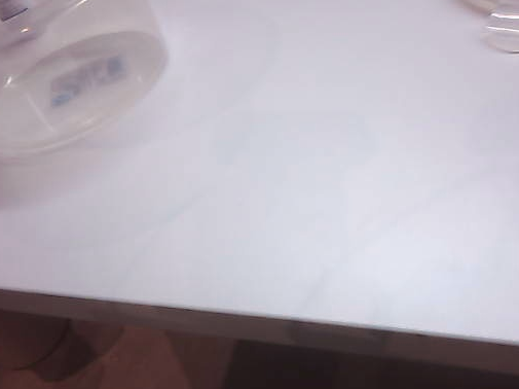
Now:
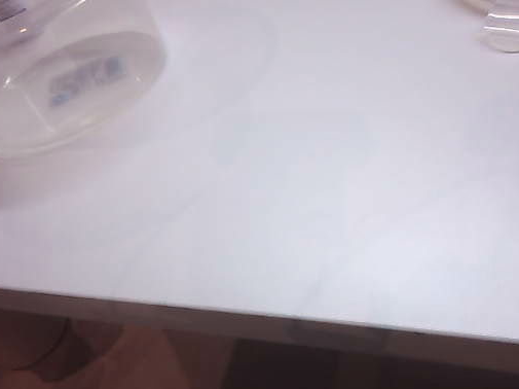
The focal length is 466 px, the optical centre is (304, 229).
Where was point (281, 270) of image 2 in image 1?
[281, 271]
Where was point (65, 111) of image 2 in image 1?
[66, 111]
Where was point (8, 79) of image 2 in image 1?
[9, 79]
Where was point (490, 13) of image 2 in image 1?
[493, 13]
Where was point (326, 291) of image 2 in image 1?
[327, 293]
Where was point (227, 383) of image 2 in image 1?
[228, 383]
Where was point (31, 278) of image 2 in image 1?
[31, 278]
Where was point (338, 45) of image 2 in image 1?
[340, 46]
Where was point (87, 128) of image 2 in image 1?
[88, 127]
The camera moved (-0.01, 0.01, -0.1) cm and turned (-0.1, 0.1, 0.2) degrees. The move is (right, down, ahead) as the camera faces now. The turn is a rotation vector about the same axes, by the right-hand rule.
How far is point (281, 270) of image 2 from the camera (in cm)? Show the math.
Same point in image 1: (281, 271)
Lens distortion: small
Without the rotation = (281, 271) rotated by (0.1, -0.1, -0.2) degrees = (280, 270)
Parallax in x = 280 − 281 = -1 px, too small to triangulate
Depth ≈ 19.1 cm
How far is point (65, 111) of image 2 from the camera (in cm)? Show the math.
Same point in image 1: (66, 111)
Lens distortion: small
Without the rotation = (66, 111) rotated by (0.1, -0.1, -0.2) degrees = (64, 111)
Parallax in x = 64 − 65 = -1 px, too small to triangulate
Depth ≈ 31.5 cm
